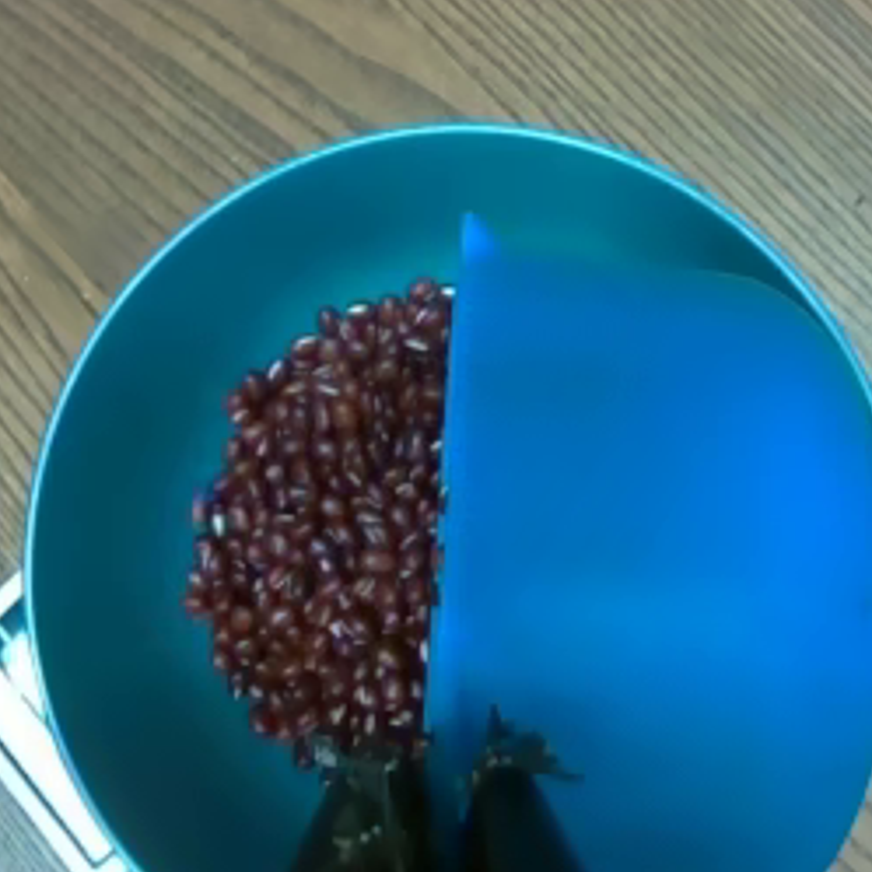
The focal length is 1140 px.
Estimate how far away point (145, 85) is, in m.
0.338
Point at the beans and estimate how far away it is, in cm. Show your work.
Location: (334, 523)
Opposite edges: (304, 765), (325, 313)
Apparent span = sqrt((325 - 304)**2 + (765 - 313)**2) = 452 px
Actual span ~ 10.6 cm
Distance from the camera = focal length * actual span / apparent span = 1140 * 10.6 / 452 = 26.7 cm
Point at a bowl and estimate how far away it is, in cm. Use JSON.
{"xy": [68, 537], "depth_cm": 23.0}
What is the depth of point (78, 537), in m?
0.234
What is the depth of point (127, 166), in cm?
33.5
